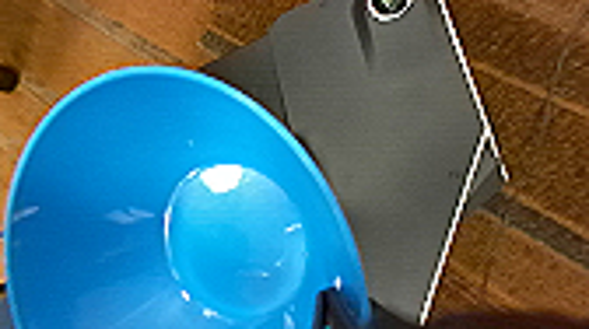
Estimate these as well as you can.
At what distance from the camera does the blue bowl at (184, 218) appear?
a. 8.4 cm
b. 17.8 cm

b

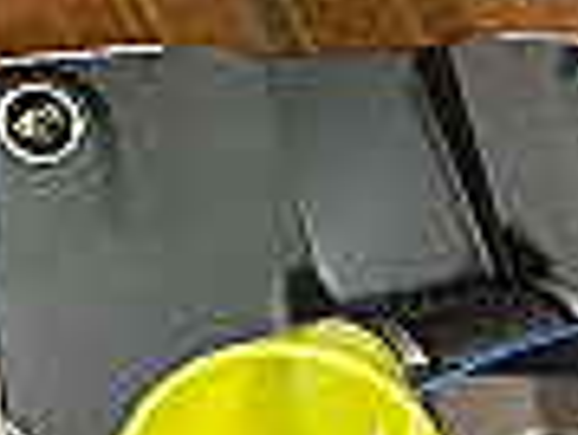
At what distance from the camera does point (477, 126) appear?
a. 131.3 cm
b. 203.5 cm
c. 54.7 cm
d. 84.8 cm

c

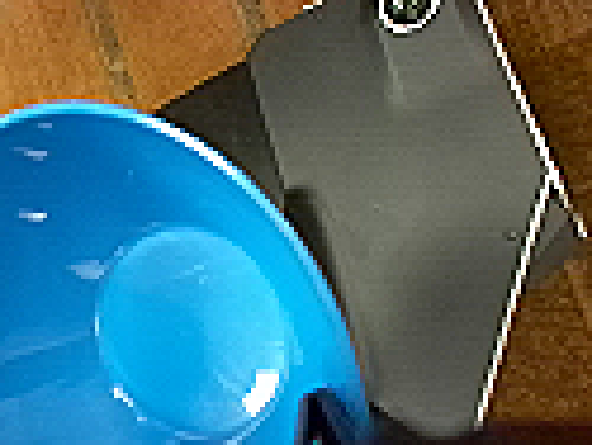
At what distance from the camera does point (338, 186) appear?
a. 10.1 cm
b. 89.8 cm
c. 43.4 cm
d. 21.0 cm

c

